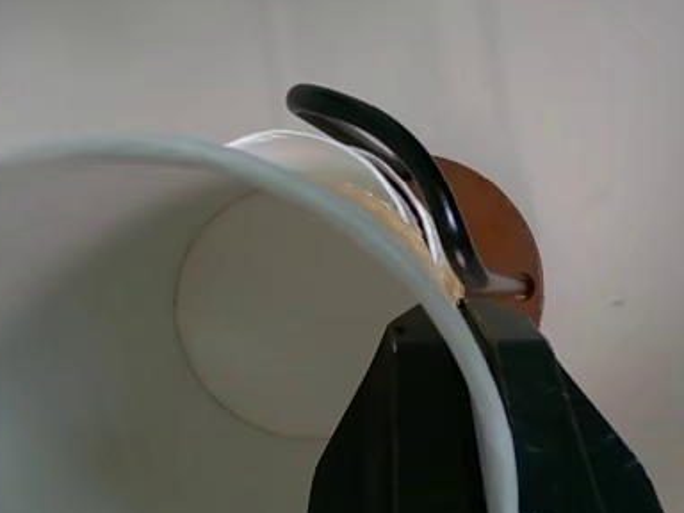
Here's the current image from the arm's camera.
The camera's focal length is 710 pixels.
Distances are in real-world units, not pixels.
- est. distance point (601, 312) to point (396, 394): 8 inches
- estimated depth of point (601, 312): 10 inches
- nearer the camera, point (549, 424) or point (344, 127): Point (549, 424)
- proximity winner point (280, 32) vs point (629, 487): Point (629, 487)
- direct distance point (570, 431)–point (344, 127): 3 inches
